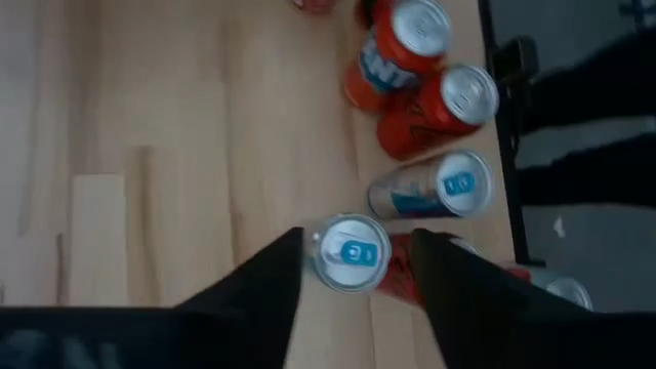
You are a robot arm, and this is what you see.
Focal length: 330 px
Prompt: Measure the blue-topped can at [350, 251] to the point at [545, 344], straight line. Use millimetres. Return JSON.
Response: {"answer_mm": 169}

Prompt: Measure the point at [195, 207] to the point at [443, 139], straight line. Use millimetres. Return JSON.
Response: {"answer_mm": 239}

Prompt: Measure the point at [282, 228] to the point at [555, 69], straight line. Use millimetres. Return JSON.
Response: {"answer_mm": 1853}

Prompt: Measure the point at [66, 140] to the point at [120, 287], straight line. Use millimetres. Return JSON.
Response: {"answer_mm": 141}

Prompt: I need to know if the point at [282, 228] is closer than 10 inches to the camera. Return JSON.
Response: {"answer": false}

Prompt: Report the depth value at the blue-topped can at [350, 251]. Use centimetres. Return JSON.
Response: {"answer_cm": 21.7}

